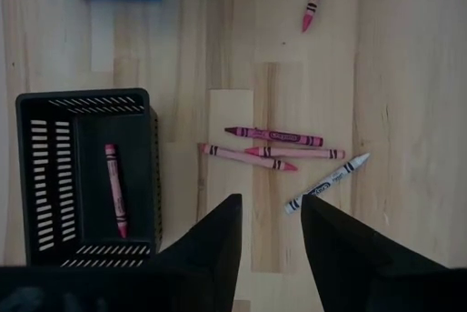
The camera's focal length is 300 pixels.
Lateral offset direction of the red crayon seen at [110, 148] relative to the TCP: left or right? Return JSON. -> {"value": "left"}
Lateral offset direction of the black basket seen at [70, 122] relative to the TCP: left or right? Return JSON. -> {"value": "left"}
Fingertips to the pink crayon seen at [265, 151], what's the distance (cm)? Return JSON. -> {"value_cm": 17}
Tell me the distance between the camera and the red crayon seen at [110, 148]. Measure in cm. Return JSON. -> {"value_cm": 28}
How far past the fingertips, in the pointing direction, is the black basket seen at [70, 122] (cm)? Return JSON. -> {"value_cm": 18}
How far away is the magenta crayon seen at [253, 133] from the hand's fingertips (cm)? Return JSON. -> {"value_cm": 17}
